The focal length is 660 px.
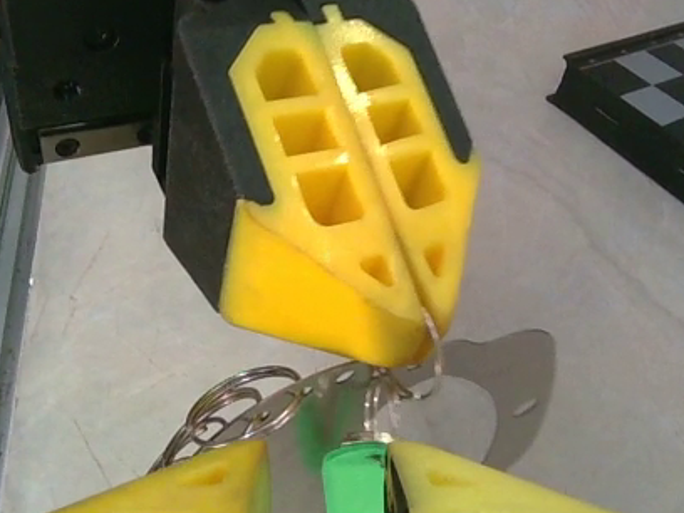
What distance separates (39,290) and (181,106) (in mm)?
280

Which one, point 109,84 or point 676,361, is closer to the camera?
point 109,84

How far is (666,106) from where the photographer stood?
496 mm

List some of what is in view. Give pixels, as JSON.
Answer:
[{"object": "shiny flat metal tag", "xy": [503, 386]}, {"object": "keyring", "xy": [230, 411]}]

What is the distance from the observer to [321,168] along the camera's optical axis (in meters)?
0.113

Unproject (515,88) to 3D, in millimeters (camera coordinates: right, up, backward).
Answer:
(148, 145, -563)

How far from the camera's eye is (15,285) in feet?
1.184

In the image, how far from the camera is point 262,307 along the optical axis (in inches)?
4.74

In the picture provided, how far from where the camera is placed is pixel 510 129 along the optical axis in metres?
0.520

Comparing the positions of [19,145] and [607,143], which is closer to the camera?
[19,145]

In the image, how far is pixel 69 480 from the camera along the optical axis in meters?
0.292

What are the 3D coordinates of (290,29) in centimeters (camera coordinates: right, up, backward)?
(-0.9, 4.2, -12.0)

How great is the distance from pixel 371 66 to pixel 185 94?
37mm

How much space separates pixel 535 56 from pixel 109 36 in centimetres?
54.7

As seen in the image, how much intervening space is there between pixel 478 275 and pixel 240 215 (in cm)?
31.9

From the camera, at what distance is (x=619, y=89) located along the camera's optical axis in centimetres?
50.5

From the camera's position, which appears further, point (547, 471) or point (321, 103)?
point (547, 471)

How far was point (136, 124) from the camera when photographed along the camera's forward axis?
0.153m
